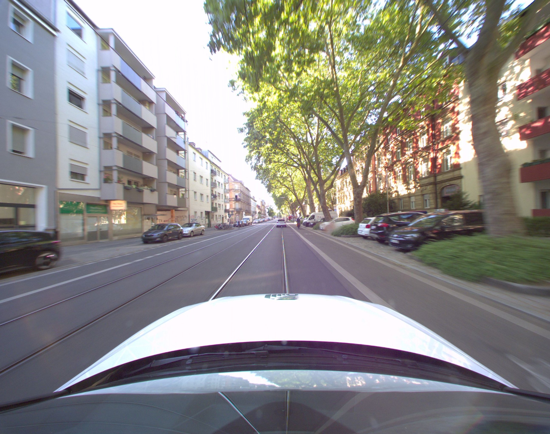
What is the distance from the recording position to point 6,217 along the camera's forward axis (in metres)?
13.1

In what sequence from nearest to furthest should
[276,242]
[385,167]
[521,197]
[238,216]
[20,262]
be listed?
1. [20,262]
2. [276,242]
3. [521,197]
4. [385,167]
5. [238,216]

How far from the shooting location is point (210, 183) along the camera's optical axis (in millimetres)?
44208

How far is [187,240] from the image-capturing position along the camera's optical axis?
17.8 m

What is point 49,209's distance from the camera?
523 inches

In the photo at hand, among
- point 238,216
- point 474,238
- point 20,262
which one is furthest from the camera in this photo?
point 238,216

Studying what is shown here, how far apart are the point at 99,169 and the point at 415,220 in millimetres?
22893

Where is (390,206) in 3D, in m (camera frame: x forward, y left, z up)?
(29.77, -16.18, 1.39)

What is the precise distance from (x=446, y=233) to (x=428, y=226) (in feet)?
1.96

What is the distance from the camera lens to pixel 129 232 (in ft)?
67.6

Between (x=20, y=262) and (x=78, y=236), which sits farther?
(x=78, y=236)

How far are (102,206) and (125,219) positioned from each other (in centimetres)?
258

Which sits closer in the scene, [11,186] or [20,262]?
[20,262]

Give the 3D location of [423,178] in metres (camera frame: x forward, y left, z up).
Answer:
(23.86, -16.81, 4.22)

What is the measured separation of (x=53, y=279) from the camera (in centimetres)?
620

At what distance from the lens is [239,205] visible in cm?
7576

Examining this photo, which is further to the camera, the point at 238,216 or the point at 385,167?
the point at 238,216

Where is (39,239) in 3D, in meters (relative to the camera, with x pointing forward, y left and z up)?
(7.67, 8.90, -0.89)

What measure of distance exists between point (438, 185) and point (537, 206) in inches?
339

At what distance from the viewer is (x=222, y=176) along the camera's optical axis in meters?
54.0

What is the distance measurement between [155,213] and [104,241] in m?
7.76

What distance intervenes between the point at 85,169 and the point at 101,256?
10101mm

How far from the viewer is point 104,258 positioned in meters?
9.92
